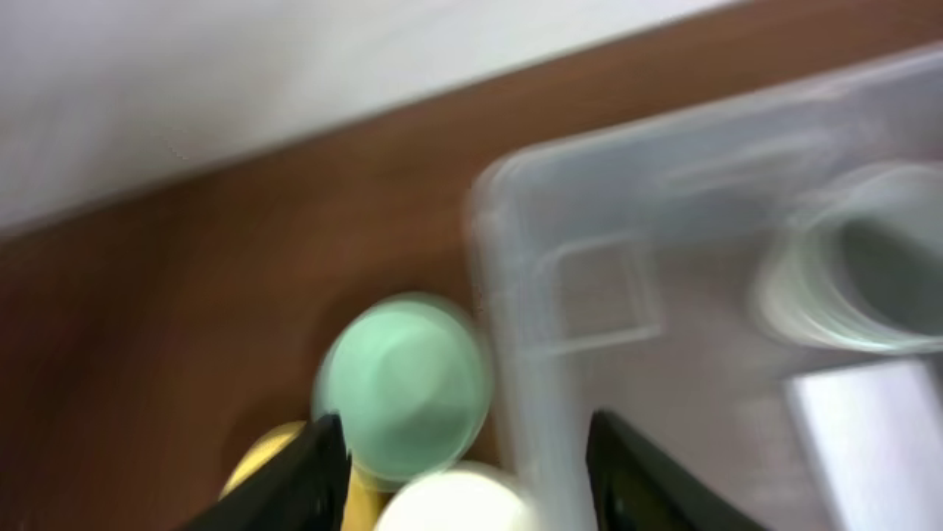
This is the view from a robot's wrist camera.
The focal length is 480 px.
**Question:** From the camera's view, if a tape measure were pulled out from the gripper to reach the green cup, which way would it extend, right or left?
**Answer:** left

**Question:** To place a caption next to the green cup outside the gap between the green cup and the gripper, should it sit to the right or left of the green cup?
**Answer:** left

